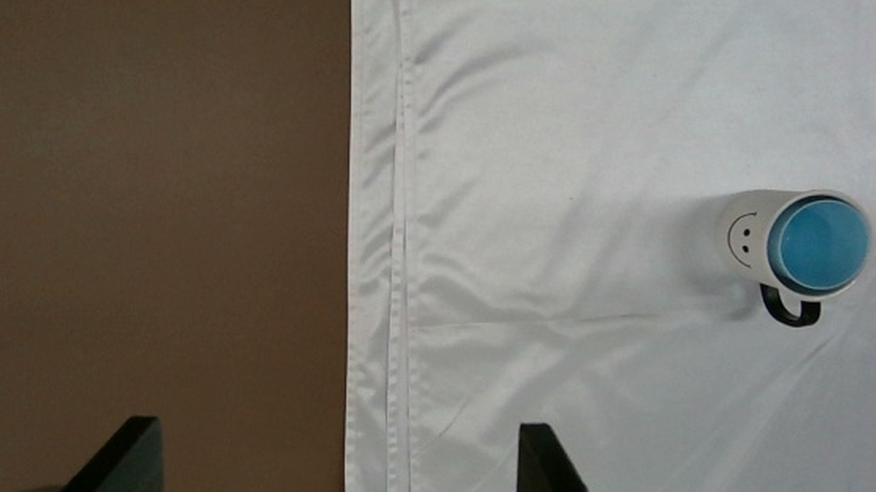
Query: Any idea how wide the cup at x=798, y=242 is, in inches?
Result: 4.5 inches.
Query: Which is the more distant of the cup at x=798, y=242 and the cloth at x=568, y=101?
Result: The cloth.
